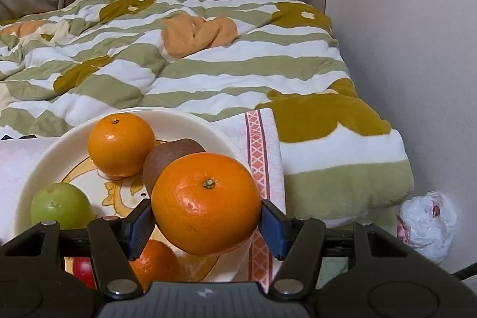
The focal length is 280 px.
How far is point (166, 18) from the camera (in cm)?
86.3
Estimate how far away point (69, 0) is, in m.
1.13
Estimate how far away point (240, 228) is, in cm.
11.8
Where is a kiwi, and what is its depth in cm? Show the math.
Position in the image: (163, 155)
Endpoints: (142, 180), (191, 139)
Size in the image = √((191 − 142)² + (180 − 139)²) = 64 px
Real size ≈ 5.0 cm
Distance = focal length × real size / size in the image = 280 × 5.0 / 64 = 21.9 cm
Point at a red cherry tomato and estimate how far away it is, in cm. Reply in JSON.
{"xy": [81, 268], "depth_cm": 15.6}
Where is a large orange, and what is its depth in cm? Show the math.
Position in the image: (205, 197)
Endpoints: (155, 219), (257, 188)
Size in the image = √((257 − 155)² + (219 − 188)²) = 107 px
Real size ≈ 4.8 cm
Distance = focal length × real size / size in the image = 280 × 4.8 / 107 = 12.6 cm
